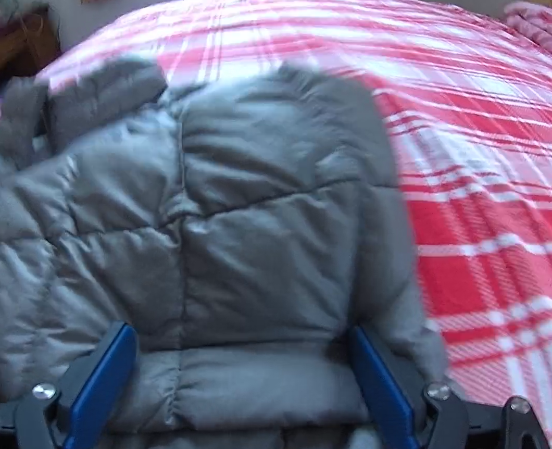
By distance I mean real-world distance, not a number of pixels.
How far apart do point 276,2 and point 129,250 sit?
2.639 ft

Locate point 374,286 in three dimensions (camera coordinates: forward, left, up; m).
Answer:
(0.109, -0.036, -0.022)

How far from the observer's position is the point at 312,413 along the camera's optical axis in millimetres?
88

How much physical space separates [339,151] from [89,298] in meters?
0.120

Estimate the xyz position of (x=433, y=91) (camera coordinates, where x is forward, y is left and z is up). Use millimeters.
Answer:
(273, -161, 133)

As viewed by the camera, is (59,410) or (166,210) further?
(166,210)

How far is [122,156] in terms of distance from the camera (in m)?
0.140

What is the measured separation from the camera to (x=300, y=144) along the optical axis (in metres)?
0.133

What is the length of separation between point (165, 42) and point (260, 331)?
517 millimetres

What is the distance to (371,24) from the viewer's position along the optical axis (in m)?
0.479

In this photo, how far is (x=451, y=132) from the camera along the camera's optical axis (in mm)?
216

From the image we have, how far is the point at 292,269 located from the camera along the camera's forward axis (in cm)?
11.3

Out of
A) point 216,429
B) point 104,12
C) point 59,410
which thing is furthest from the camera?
point 104,12

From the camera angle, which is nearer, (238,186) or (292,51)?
(238,186)

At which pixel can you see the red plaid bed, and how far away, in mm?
[509, 210], 158 mm

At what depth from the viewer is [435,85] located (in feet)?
0.935

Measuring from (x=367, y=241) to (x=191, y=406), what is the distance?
0.085 metres

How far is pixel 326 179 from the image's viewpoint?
123 millimetres
